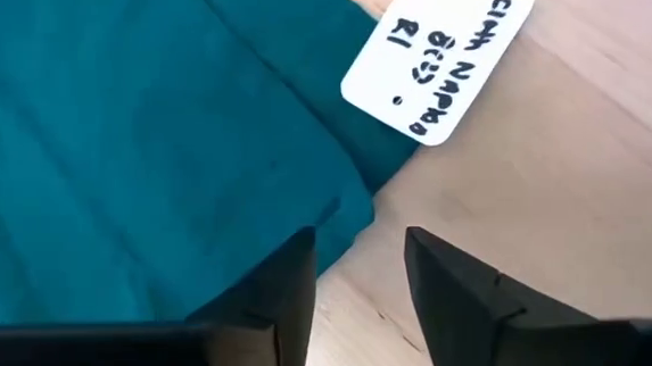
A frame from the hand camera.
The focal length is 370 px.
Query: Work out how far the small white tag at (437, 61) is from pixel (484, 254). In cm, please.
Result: 6.0 cm
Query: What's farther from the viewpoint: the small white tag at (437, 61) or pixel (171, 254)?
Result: pixel (171, 254)
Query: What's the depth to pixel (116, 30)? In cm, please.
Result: 15.4 cm
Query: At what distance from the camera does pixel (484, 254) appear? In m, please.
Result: 0.112 m
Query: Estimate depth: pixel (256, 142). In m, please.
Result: 0.137 m
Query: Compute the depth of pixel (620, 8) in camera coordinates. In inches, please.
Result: 3.6 in
